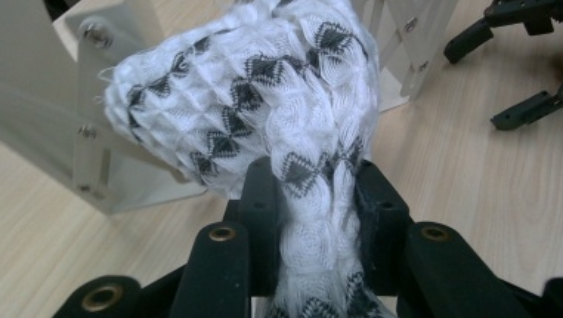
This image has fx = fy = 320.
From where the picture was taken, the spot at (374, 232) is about 3.0 inches away.
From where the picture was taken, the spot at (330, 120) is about 3.6 inches away.
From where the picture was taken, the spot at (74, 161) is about 7.4 inches away.
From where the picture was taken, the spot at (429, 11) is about 7.9 inches away.
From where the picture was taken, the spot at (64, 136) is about 6.8 inches away.
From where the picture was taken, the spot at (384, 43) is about 7.9 inches away.
